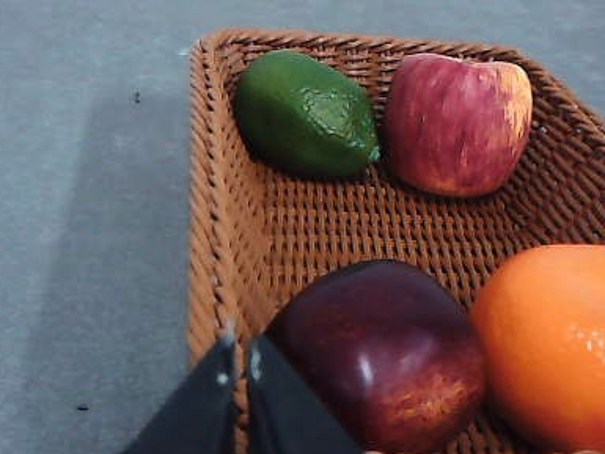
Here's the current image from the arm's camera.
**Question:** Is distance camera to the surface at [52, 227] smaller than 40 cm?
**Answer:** Yes.

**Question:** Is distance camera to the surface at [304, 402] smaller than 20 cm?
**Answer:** Yes.

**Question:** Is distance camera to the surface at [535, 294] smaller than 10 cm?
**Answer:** No.

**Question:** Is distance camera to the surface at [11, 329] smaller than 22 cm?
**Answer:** No.

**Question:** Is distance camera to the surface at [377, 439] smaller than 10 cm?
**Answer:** No.

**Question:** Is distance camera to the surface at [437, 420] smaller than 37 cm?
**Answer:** Yes.

